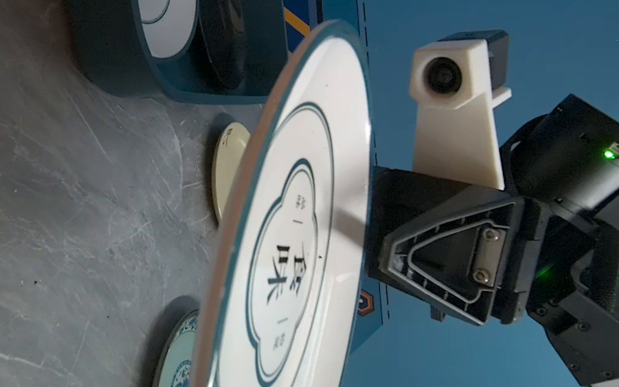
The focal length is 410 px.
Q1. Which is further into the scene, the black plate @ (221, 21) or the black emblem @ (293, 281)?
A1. The black plate.

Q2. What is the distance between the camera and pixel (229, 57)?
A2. 491 mm.

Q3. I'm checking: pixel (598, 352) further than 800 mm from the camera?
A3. No.

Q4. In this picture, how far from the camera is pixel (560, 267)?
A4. 327 mm.

